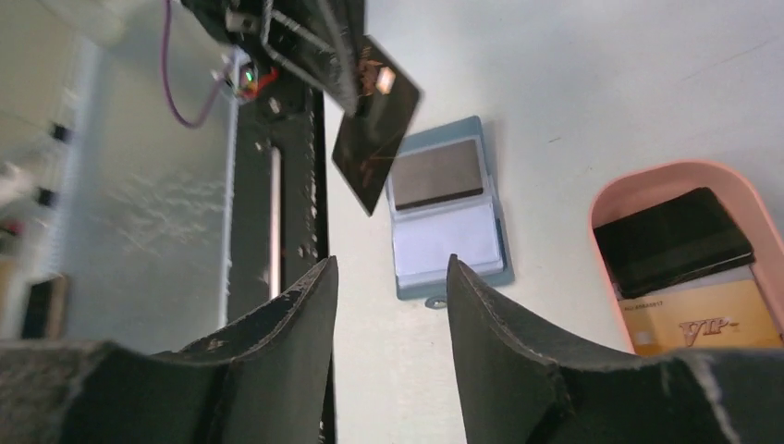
The lateral offset of the black card seen at (371, 133) from the gripper fingertips is 11 millimeters to the left.
The lateral offset of the pink tray seen at (657, 184) from the gripper fingertips is 197 millimeters to the right.
To be level with the pink tray seen at (657, 184), the gripper must still advance 125 millimeters.
